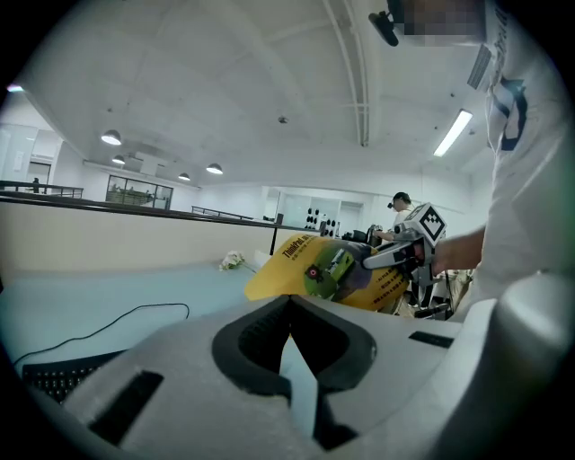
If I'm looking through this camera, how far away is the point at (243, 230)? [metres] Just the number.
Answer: 0.97
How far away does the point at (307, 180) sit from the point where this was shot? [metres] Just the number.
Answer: 3.62
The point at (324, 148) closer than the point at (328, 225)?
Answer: yep
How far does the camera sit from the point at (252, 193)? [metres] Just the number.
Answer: 4.84
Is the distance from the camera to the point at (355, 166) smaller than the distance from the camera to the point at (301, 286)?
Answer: nope
